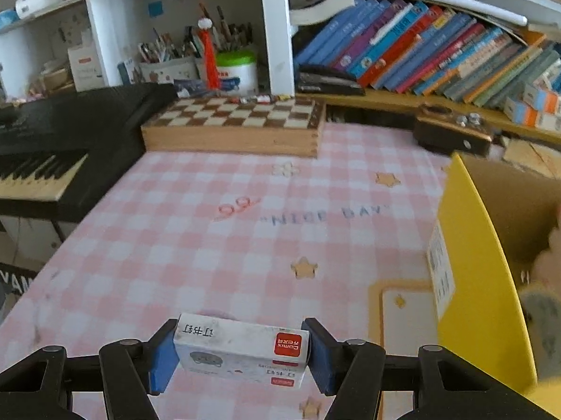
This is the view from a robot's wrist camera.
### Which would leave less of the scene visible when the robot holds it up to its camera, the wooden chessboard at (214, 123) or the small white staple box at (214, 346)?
The wooden chessboard

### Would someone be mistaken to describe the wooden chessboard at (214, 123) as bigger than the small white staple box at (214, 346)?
No

